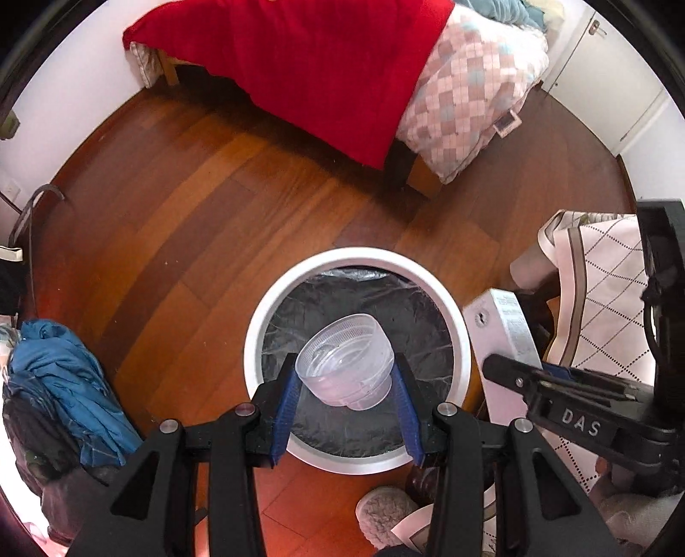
Measured point to point, the white round trash bin at 274,300 and the wooden floor at 192,205 are 0.521 metres apart.
Measured point to point, point 404,114 and point 432,488 are 0.722 metres apart.
Measured point to point, the grey slipper at 385,512 and point 206,99 are 1.405 metres apart.
